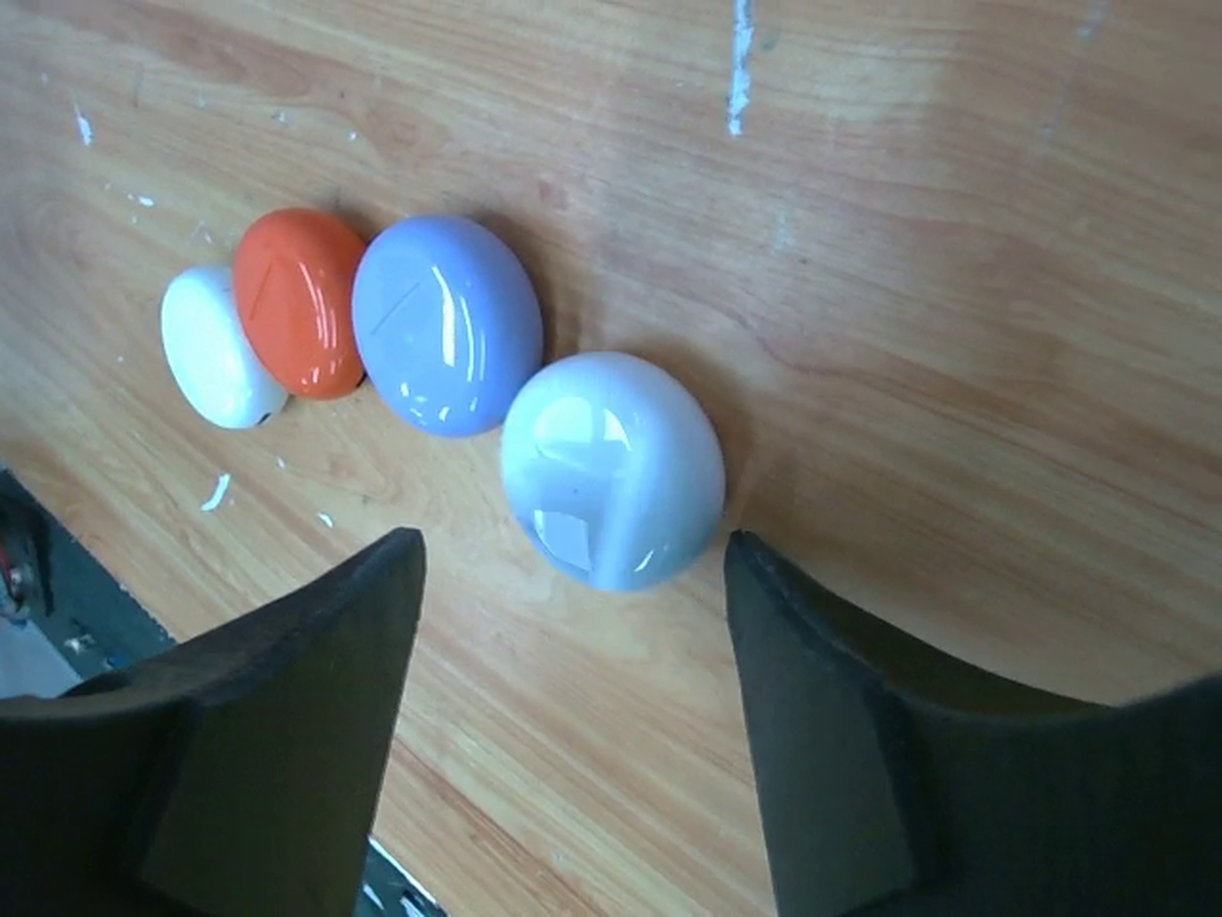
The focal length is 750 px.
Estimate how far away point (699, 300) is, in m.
0.141
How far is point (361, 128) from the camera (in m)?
0.180
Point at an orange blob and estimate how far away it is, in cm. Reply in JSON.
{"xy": [298, 256], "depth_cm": 17.5}
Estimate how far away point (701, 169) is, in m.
0.133
